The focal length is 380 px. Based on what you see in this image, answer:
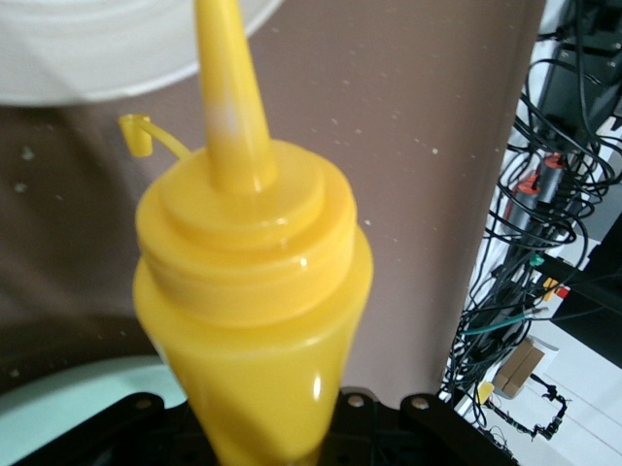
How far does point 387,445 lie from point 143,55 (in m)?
0.141

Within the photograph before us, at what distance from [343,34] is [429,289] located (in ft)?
1.221

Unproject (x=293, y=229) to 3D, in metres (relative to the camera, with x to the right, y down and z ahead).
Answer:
(-0.004, -0.001, 0.074)

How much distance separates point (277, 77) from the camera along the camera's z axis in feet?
0.603

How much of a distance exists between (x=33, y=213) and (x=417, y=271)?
37.4 cm

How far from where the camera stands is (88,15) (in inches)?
4.60

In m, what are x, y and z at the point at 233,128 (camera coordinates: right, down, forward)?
(-0.015, -0.020, 0.072)

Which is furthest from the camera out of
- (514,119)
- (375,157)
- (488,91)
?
(514,119)

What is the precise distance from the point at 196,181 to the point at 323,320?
0.130ft

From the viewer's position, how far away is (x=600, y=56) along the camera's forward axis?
41.8 cm

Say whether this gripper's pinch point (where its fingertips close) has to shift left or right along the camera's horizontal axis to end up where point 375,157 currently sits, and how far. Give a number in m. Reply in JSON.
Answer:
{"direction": "right", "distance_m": 0.056}

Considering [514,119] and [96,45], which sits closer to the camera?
[96,45]

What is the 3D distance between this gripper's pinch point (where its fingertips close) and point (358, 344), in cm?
26.7

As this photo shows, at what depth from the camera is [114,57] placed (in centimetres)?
12.0

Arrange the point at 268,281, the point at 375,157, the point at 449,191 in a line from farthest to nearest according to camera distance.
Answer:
the point at 449,191 → the point at 375,157 → the point at 268,281

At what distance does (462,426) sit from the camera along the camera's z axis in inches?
3.79

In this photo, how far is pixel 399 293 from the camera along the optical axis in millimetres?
429

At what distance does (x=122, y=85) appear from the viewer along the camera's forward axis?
118mm

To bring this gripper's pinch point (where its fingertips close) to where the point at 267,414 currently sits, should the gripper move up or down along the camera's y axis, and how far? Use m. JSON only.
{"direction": "up", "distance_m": 0.021}

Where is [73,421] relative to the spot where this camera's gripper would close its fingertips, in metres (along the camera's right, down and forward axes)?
(-0.098, 0.025, 0.004)

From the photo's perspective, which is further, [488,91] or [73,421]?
[488,91]

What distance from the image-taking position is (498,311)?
2.639 ft

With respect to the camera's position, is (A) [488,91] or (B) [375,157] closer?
(B) [375,157]

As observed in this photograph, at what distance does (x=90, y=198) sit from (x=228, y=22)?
11.6 centimetres

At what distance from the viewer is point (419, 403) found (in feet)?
0.347

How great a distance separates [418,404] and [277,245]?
67 millimetres

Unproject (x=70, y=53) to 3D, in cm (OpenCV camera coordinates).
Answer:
(-7.4, -5.5, 11.4)
